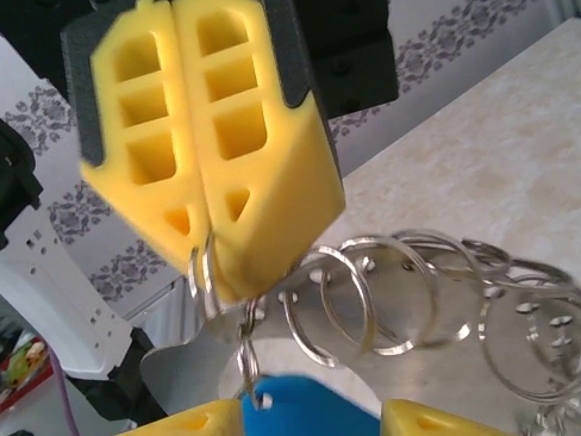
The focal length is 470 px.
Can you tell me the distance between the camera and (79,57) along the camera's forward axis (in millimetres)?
108

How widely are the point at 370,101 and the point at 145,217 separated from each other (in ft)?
0.305

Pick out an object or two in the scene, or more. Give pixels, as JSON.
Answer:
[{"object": "keyring", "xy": [429, 294]}]

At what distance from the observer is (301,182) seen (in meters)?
0.096

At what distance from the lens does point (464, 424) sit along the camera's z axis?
7.5cm

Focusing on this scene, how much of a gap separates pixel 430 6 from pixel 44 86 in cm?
57.4

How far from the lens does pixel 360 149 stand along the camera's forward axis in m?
0.794

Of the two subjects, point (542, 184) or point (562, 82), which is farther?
point (562, 82)

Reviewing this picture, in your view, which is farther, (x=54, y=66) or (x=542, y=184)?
(x=542, y=184)

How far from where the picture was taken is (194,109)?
0.097 m

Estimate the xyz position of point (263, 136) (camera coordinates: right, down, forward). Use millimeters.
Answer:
(-6, -17, 100)

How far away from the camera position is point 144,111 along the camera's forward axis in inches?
4.12

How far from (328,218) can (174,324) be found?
0.691 meters

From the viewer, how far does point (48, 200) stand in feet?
2.496

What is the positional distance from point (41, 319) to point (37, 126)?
0.386m

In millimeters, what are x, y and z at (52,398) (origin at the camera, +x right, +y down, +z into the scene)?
(-418, 318, 818)

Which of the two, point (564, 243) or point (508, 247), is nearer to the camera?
point (564, 243)

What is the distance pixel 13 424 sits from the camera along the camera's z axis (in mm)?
838
